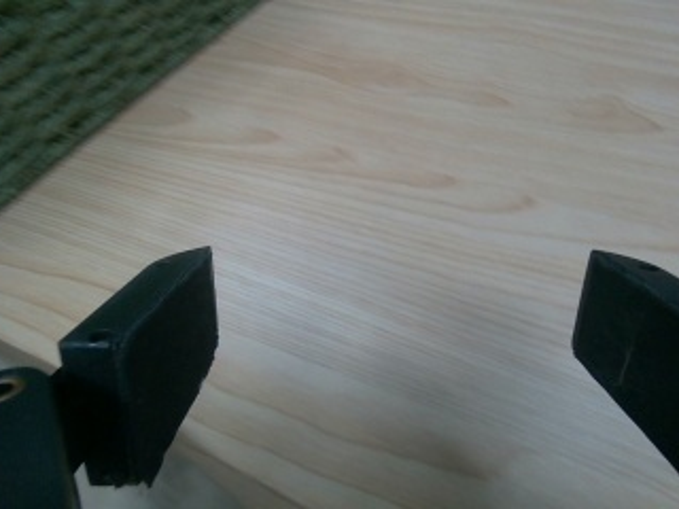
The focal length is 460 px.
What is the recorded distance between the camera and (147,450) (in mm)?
69

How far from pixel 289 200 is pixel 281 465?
10.4cm

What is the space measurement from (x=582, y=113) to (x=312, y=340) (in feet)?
0.53

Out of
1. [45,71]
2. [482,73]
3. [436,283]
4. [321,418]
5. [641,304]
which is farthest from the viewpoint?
[482,73]

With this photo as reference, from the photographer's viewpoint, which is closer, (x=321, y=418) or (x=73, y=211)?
(x=321, y=418)

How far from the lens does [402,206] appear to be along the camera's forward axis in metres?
0.19

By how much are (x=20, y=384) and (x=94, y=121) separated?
199 mm

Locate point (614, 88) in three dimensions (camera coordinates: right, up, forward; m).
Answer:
(0.133, 0.080, 0.218)

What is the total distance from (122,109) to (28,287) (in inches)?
4.05

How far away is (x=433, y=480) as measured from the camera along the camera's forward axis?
132 mm

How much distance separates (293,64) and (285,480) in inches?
8.02

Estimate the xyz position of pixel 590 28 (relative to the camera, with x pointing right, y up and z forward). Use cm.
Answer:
(13.7, 12.3, 24.5)

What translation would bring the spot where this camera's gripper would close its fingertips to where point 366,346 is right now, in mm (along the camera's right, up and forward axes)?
(-2, -25, 44)

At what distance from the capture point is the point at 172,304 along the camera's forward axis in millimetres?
76

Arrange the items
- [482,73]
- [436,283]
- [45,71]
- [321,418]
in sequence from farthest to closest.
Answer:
[482,73], [45,71], [436,283], [321,418]

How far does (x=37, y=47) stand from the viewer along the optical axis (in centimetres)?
18.9

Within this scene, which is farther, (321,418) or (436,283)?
(436,283)

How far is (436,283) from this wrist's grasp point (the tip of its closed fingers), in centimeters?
6.1

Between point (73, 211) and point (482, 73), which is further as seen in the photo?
point (482, 73)

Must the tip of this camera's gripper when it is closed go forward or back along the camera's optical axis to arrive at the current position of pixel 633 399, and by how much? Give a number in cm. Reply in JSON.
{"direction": "back", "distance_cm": 3.4}

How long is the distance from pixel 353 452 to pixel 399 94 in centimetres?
16.7

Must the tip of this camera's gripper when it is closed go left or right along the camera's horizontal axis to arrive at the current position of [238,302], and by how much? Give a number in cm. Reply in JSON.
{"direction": "left", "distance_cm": 4.8}

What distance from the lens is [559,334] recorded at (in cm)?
15.4

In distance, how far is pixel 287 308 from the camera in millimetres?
167

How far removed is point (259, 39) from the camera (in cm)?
26.6

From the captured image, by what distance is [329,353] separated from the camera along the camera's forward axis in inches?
6.15

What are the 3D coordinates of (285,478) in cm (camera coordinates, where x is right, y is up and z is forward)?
(-1.6, -6.6, 13.6)
